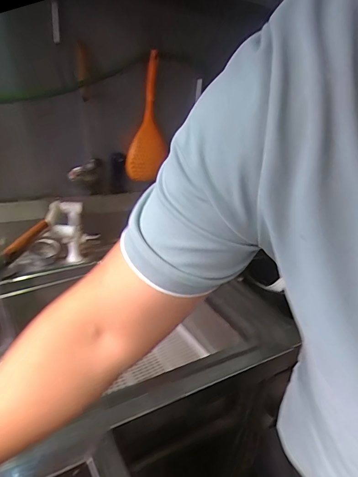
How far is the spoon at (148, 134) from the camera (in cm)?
96.9
